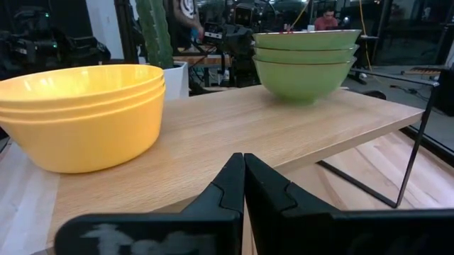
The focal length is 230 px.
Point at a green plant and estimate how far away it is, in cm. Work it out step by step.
Pixel: (152, 14)
Edges: (144, 36), (167, 31)
Size in pixels = √((167 − 144)² + (36 − 31)²) = 24 px
Physical size ≈ 6.0 cm
Distance from the camera = focal length × physical size ÷ size in pixels = 230 × 6.0 ÷ 24 = 57.5 cm
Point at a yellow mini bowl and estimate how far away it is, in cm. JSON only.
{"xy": [87, 144], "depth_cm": 14.5}
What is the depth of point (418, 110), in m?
0.257
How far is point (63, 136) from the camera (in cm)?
13.7
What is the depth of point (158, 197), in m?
0.140
